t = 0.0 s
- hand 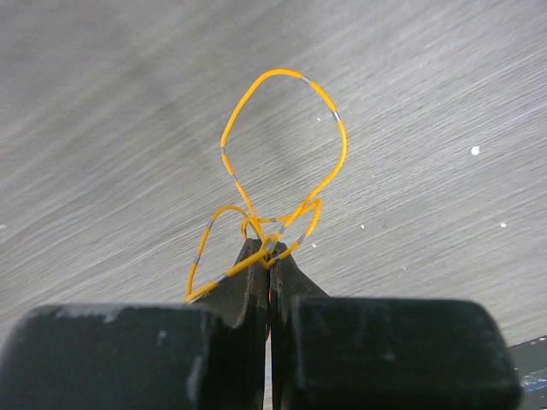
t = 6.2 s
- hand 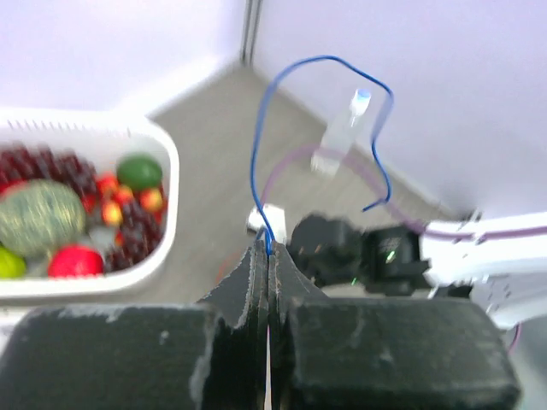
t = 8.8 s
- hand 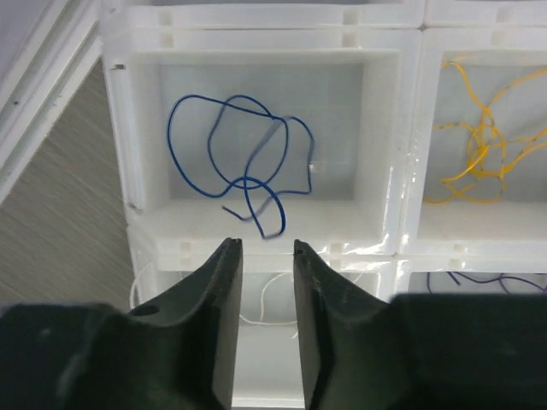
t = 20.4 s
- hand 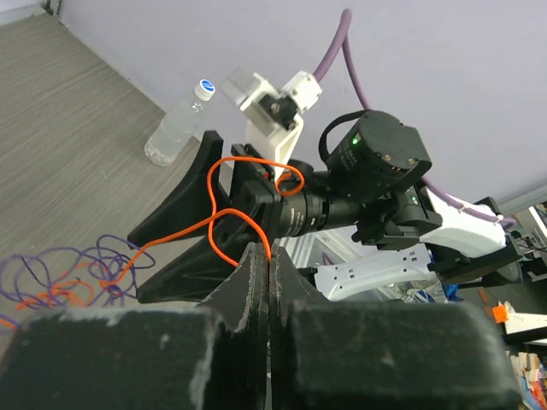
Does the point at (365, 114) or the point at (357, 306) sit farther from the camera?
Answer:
The point at (365, 114) is further.
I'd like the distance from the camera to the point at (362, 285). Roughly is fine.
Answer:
About 56 centimetres.
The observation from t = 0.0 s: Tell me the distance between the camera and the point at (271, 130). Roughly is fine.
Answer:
Approximately 19 centimetres.
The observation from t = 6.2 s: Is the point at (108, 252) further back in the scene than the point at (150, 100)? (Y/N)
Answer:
N
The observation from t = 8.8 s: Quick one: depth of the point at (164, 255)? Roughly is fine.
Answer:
The camera is 20 centimetres from the point at (164, 255).
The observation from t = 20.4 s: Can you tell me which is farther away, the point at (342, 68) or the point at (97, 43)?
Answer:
The point at (97, 43) is farther.
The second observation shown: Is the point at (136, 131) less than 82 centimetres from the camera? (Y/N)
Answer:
Y
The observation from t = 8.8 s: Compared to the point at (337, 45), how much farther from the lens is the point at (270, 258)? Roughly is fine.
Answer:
The point at (270, 258) is 4 centimetres farther back.
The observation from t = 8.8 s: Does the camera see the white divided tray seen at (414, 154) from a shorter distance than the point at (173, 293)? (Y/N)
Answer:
N
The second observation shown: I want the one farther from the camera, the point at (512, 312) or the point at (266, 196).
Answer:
The point at (266, 196) is further away.
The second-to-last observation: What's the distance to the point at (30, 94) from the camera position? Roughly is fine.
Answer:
Looks like 25 centimetres.
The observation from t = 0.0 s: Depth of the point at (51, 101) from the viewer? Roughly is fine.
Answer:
18 centimetres or so.
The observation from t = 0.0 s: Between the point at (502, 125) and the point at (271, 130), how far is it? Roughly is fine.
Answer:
roughly 13 centimetres
